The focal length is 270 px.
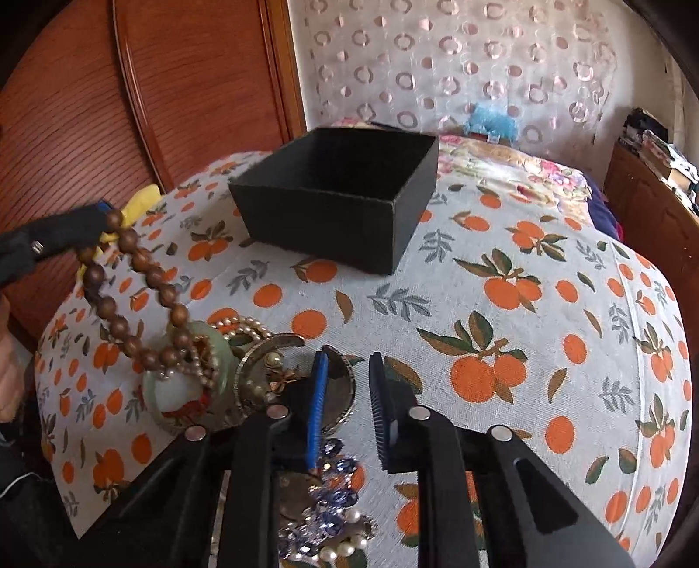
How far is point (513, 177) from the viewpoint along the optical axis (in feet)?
2.754

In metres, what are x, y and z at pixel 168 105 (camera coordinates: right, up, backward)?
(-0.607, 0.637, -0.583)

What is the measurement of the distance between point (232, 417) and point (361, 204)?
13.2 centimetres

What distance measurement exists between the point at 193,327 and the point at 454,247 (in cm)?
18.6

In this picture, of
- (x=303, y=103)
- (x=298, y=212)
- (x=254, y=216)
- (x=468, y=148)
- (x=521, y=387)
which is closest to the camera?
(x=521, y=387)

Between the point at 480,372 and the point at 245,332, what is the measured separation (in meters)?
0.138

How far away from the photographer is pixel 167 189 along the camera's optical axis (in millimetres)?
728

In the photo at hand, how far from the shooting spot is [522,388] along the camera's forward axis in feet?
0.379

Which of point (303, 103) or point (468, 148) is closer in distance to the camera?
point (468, 148)

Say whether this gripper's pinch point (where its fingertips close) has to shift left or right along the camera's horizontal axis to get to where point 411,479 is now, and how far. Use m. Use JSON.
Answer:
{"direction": "right", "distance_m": 0.028}

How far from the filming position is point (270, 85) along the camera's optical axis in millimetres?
950

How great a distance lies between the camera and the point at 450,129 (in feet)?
5.264

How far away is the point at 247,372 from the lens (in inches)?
5.22

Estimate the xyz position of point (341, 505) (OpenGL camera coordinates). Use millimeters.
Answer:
(-3, -86, -86)

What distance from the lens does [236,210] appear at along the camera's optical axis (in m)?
0.256

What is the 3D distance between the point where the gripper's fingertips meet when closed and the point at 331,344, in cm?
2.3

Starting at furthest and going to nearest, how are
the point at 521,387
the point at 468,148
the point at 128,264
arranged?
the point at 468,148
the point at 128,264
the point at 521,387

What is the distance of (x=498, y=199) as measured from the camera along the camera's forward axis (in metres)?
0.220

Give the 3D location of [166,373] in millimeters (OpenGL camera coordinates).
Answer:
(-119, -52, -141)

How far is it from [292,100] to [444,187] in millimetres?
2186

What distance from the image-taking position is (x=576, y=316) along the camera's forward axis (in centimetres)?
13.4

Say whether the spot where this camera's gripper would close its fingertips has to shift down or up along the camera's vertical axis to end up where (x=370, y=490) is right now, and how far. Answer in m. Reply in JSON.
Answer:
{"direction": "down", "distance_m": 0.051}

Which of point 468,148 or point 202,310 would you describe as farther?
point 468,148

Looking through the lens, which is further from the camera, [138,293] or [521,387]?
[138,293]

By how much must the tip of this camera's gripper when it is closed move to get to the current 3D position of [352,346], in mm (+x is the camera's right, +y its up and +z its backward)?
(1, 8, -17)

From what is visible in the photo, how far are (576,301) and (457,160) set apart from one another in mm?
1023

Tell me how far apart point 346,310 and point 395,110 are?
2086mm
